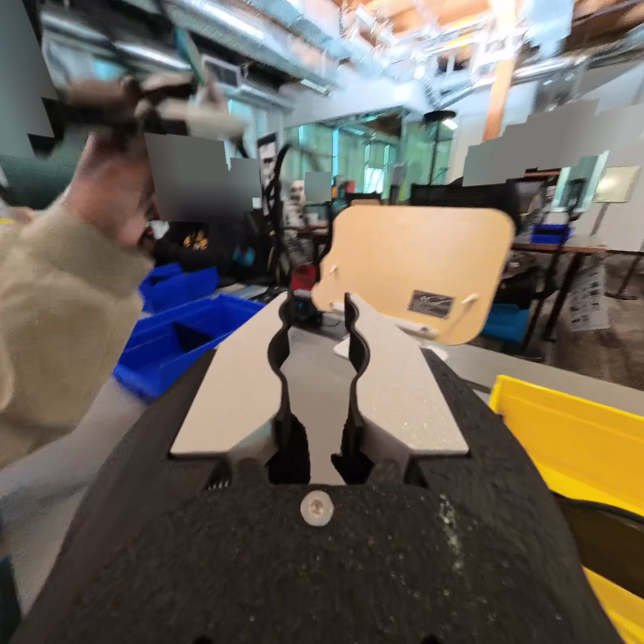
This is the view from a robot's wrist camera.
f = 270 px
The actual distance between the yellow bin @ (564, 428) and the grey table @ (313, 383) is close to 0.379 m.
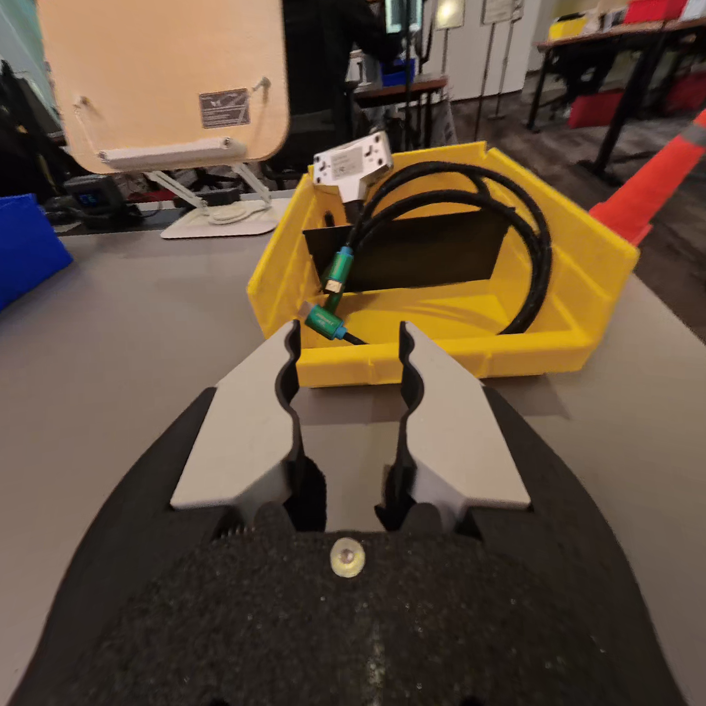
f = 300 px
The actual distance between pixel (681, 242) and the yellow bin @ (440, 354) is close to 2.198 m.
